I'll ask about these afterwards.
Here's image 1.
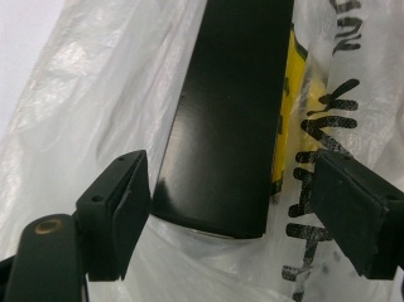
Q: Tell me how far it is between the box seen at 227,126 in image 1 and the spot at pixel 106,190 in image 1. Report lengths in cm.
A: Approx. 7.7 centimeters.
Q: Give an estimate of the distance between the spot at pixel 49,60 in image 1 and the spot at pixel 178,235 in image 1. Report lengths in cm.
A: Approx. 16.3 centimeters.
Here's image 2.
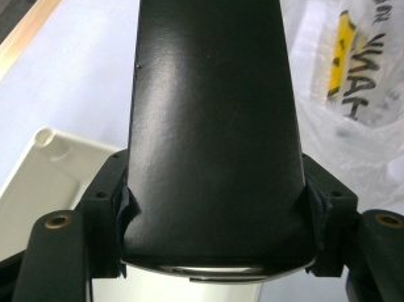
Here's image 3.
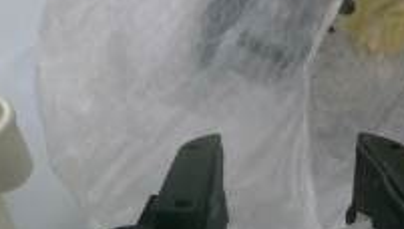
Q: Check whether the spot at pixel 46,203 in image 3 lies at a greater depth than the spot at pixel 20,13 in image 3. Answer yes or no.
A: No.
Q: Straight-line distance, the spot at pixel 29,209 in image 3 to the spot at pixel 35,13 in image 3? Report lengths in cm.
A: Approx. 16.7 centimeters.
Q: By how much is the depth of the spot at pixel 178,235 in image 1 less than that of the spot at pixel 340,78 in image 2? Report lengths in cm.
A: 14.0 centimeters.
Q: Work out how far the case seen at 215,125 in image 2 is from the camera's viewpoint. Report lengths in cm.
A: Approx. 9.2 centimeters.
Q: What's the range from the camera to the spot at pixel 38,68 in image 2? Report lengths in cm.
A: Approx. 36.7 centimeters.
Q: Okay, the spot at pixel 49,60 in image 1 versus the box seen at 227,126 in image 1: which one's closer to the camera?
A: The box seen at 227,126 in image 1.
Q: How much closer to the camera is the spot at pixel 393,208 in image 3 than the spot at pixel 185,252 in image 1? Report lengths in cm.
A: 8.0 centimeters.
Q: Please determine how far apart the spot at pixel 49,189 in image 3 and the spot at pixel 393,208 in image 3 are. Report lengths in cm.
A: Approx. 17.4 centimeters.
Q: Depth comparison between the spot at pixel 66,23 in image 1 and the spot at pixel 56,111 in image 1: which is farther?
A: The spot at pixel 66,23 in image 1.
